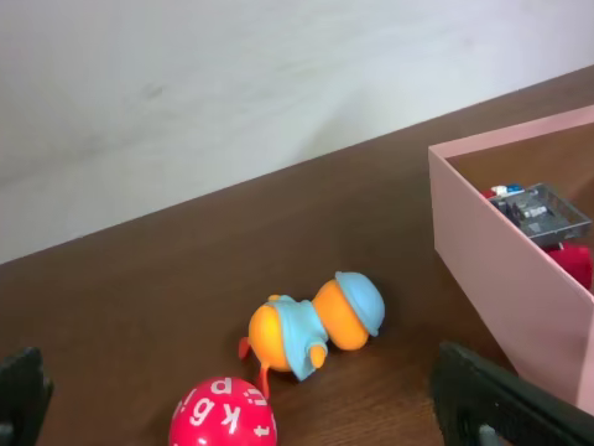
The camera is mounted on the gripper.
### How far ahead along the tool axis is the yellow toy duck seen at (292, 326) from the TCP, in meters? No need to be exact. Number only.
0.15

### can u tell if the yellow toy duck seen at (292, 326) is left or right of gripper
right

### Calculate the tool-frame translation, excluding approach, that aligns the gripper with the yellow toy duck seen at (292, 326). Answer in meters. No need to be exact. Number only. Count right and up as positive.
(0.04, -0.12)

